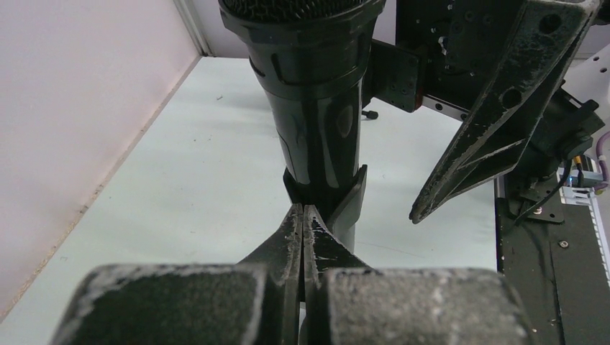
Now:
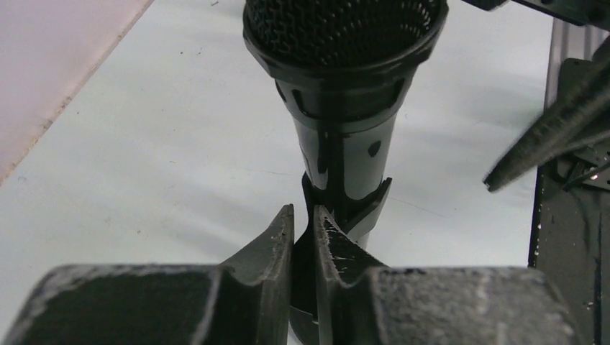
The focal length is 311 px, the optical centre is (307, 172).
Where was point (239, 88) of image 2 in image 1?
[244, 165]
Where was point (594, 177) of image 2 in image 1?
[539, 212]
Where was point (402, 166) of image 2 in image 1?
[381, 216]
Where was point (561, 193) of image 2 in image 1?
[516, 228]
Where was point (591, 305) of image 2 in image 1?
[554, 321]
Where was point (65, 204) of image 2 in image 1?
hidden
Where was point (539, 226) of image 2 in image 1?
[503, 257]
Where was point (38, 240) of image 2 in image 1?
hidden
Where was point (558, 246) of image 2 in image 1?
[520, 273]
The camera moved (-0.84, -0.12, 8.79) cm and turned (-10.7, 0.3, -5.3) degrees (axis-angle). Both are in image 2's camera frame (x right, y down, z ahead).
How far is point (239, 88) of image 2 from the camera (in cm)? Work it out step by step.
Match in image 1: (244, 165)
Lens distortion: small
Corrected for the turn = (244, 165) rotated by (10.7, -0.3, 5.3) degrees = (244, 100)
Disparity in y = 100 - 88 = 12 px
Pixels from centre = 100 - 172 = -72 px
Depth = (focal length * move down - pixels from centre * move ahead) / disparity = (311 * (-0.12) - (-72) * 8.79) / 12 = (-37.32 - (-632.88)) / 12 = 595.56 / 12 = 49.6 cm
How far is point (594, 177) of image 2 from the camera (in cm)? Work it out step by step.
Match in image 1: (539, 212)
Lens distortion: small
Corrected for the turn = (539, 212) rotated by (10.7, -0.3, 5.3) degrees = (532, 175)
Disparity in x = 532 - 594 = -62 px
Pixels from centre = 532 - 307 = 225 px
Depth = (focal length * move right - pixels from centre * move ahead) / disparity = (311 * (-0.84) - 225 * 8.79) / (-62) = (-261.24 - 1977.75) / (-62) = -2238.99 / (-62) = 36.1 cm
